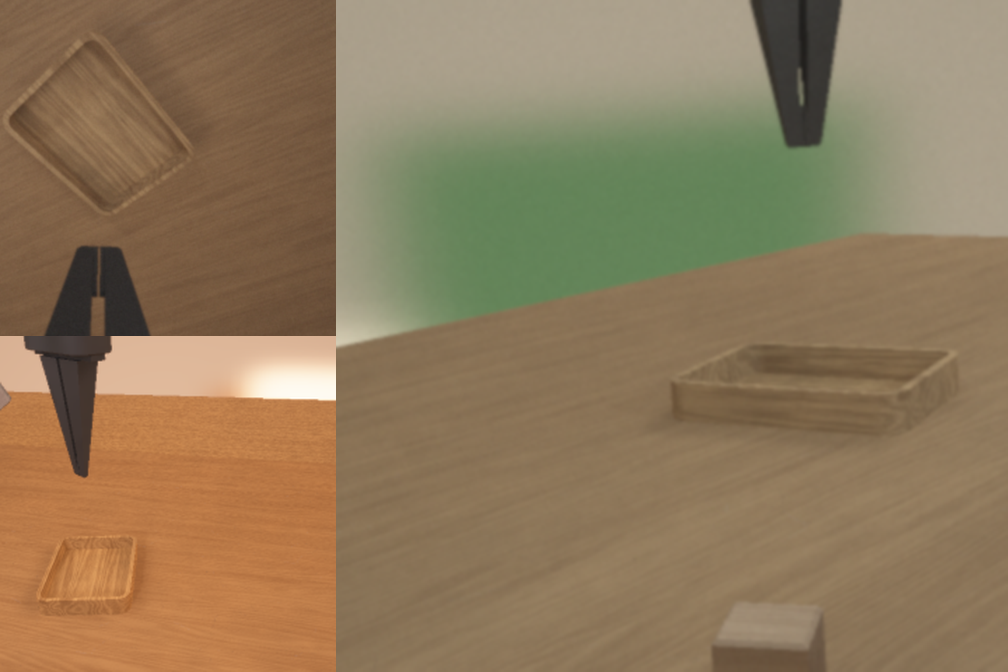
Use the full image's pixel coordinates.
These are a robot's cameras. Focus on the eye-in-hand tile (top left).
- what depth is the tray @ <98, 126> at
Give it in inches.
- Roughly 9.1 inches.
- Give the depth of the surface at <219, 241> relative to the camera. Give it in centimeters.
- Depth: 33.1 centimeters.
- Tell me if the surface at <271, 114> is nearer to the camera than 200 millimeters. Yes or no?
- no
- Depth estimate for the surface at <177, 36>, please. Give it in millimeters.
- Estimated at 214 millimeters.
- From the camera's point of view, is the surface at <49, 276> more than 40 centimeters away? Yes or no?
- no
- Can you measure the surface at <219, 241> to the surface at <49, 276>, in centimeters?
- About 19.9 centimeters.
